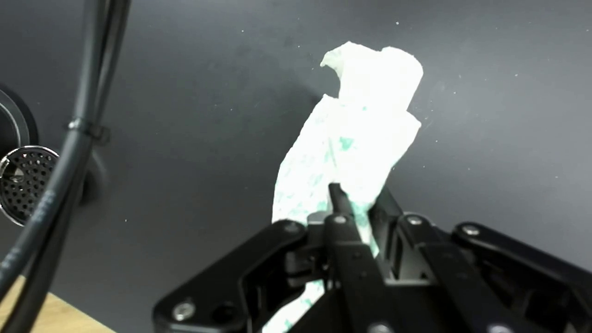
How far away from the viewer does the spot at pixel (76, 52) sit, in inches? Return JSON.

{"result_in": 15.2}

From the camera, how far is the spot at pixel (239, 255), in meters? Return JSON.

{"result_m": 0.104}

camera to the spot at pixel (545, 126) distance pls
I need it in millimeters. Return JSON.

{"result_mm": 383}

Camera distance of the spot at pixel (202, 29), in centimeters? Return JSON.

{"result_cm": 38.0}

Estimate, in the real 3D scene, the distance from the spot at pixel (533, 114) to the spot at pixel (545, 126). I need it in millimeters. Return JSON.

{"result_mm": 20}

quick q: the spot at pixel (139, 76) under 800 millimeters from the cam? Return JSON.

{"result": true}

